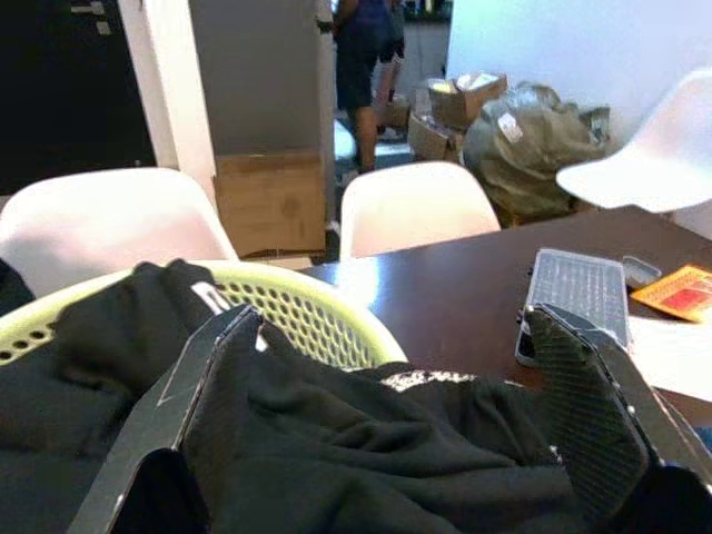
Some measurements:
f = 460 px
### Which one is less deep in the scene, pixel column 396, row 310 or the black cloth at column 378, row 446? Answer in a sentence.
Pixel column 396, row 310 and the black cloth at column 378, row 446 differ in depth, and the closer of them is the black cloth at column 378, row 446.

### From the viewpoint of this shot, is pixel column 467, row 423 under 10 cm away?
nope

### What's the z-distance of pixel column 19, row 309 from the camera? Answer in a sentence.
The distance between the lens and pixel column 19, row 309 is 32.1 cm.

